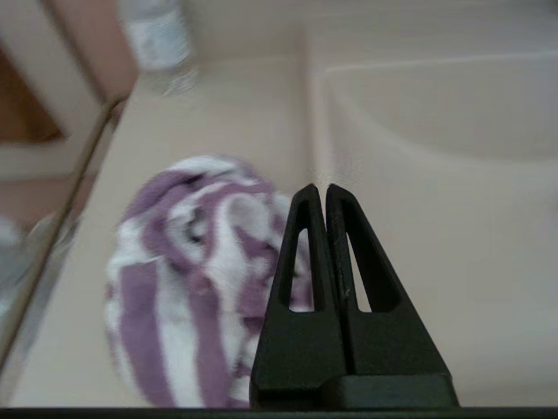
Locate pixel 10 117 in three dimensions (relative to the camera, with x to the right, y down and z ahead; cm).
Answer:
(-39.6, -13.5, 56.5)

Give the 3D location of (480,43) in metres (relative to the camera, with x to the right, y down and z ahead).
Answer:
(0.205, -0.168, 0.377)

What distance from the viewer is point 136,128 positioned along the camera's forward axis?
1.409ft

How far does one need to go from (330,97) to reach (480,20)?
187 mm

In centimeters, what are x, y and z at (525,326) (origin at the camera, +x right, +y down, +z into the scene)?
(20.6, 9.8, 30.6)

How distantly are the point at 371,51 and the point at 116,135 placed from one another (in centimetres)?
29.1

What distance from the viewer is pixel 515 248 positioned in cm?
35.2

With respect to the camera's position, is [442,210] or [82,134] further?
[82,134]

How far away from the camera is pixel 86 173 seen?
1.422ft

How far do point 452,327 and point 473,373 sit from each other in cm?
3.8

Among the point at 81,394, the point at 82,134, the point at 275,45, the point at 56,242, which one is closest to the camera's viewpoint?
the point at 81,394

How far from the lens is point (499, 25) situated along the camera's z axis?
15.51 inches

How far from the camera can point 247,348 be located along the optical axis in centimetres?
23.4

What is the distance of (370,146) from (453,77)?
10.6 centimetres

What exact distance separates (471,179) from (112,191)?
0.375m

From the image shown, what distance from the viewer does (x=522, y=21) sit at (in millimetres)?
395

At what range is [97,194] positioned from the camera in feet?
1.225

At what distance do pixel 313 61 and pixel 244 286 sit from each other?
0.277m

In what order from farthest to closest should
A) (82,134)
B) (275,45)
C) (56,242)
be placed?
(82,134) → (275,45) → (56,242)

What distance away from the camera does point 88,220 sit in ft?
1.156

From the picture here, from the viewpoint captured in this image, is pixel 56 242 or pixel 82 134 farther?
pixel 82 134

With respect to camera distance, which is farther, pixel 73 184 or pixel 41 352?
pixel 73 184

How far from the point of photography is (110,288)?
0.272 metres
